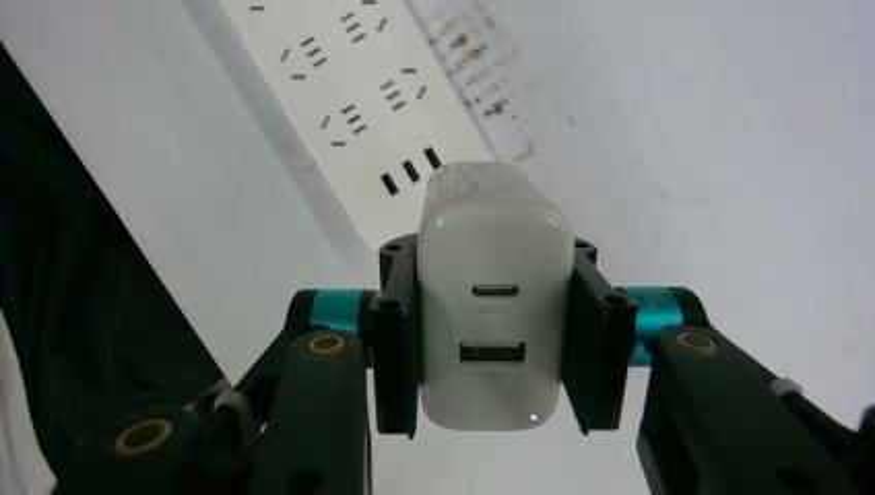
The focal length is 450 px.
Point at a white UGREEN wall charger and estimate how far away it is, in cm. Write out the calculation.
Position in the image: (496, 240)
Edge pixels: (422, 297), (566, 297)
Apparent span = 566 - 422 = 144 px
True span ≈ 2.9 cm
Distance = focal length * true span / apparent span = 450 * 2.9 / 144 = 9.1 cm
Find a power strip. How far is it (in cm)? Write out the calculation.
Position in the image: (341, 54)
Edge pixels: (296, 128), (427, 49)
Apparent span = sqrt((427 - 296)^2 + (128 - 49)^2) = 153 px
True span ≈ 8.4 cm
Distance = focal length * true span / apparent span = 450 * 8.4 / 153 = 24.7 cm
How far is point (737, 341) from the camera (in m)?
0.292
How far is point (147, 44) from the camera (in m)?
0.269
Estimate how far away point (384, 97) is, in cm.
24.7
